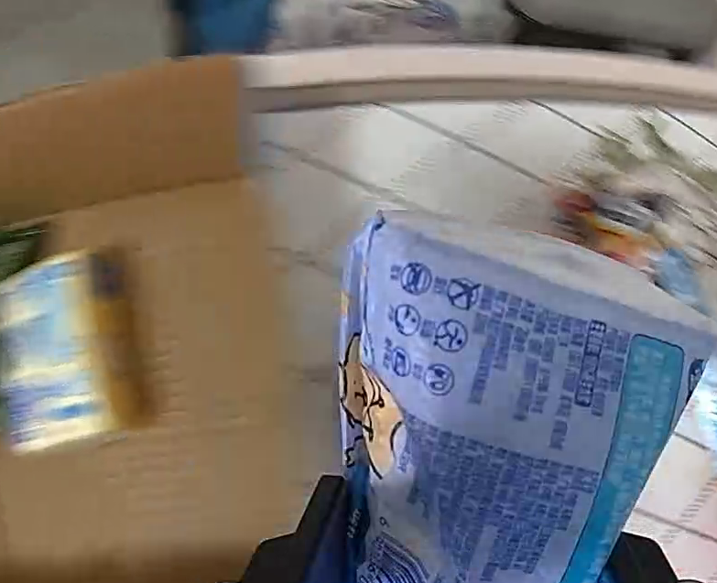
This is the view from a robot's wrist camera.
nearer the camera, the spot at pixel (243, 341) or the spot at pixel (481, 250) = The spot at pixel (481, 250).
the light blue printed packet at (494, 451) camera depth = 3.3 inches.
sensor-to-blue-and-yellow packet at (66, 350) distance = 10.0 inches.
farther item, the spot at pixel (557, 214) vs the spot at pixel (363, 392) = The spot at pixel (557, 214).
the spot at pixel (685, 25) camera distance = 30.1 inches.
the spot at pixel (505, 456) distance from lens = 3.3 inches.
